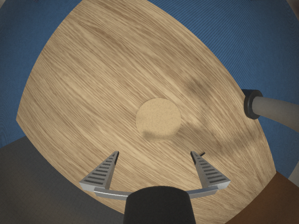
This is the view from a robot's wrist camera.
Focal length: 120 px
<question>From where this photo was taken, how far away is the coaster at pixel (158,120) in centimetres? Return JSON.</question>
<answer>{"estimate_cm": 26.9}</answer>
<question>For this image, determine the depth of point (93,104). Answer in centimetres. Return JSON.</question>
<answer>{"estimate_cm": 26.2}</answer>
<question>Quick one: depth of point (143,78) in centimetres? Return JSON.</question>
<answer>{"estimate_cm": 25.6}</answer>
